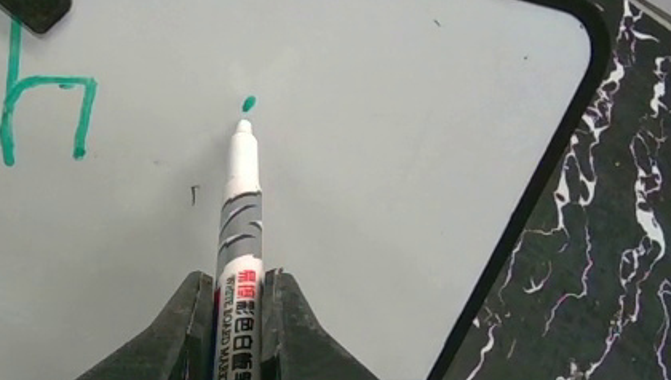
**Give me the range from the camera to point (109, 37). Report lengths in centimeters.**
roughly 18.1 cm

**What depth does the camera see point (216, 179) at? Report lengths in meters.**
roughly 0.207 m

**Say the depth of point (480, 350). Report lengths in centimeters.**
roughly 36.9 cm

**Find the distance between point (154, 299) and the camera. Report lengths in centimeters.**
roughly 22.6 cm

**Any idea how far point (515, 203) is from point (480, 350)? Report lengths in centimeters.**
roughly 16.0 cm

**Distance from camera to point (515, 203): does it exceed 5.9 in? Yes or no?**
yes

